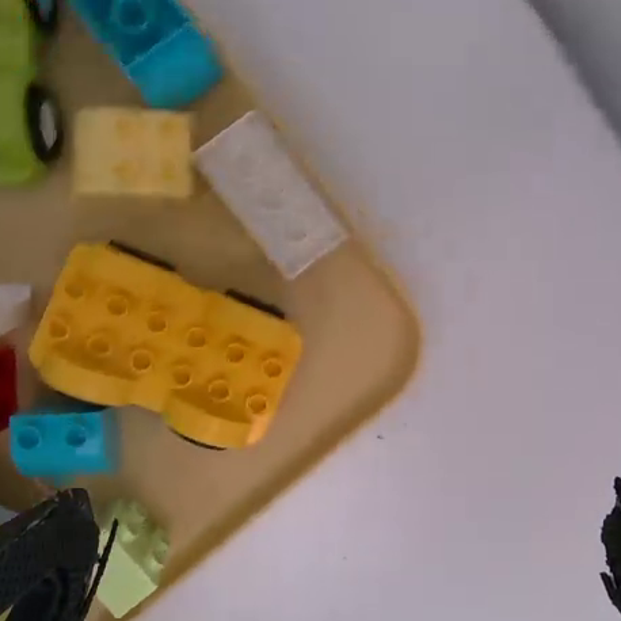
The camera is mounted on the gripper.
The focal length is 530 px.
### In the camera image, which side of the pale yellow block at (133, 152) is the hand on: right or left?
right

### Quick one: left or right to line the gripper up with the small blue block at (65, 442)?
left

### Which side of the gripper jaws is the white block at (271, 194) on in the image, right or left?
left

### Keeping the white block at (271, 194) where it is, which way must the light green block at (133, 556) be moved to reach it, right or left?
right

